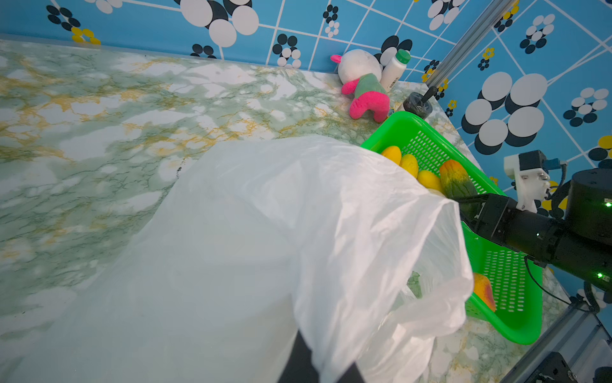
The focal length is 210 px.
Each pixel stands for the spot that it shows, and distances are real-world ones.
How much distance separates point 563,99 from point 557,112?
3.1cm

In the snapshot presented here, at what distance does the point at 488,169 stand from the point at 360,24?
569mm

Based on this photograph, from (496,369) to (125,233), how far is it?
1.979 feet

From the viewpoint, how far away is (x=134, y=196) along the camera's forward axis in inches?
11.64

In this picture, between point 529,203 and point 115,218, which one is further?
point 529,203

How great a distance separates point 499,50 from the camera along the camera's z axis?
0.63m

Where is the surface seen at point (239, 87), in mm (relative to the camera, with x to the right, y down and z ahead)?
(-169, -177, 454)

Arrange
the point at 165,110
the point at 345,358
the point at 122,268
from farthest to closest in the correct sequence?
1. the point at 165,110
2. the point at 122,268
3. the point at 345,358

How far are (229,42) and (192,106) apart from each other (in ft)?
0.60

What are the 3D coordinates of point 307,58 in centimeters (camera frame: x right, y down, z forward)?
(-3.1, -29.5, 57.2)

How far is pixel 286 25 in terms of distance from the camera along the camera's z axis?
489 millimetres

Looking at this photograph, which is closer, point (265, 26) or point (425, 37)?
point (265, 26)

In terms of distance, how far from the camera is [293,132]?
1.480 feet

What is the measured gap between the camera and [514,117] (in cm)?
61.7

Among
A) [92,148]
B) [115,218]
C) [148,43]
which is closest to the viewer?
[115,218]

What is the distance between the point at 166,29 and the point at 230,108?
0.20 m

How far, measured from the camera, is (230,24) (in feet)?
1.48

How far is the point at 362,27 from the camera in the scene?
0.55m

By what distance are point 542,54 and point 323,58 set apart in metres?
0.57

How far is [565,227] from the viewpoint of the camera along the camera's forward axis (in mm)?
268

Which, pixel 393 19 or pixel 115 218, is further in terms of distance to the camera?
pixel 393 19

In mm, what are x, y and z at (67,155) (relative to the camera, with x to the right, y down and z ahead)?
(-342, -27, 291)

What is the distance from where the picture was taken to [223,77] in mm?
452
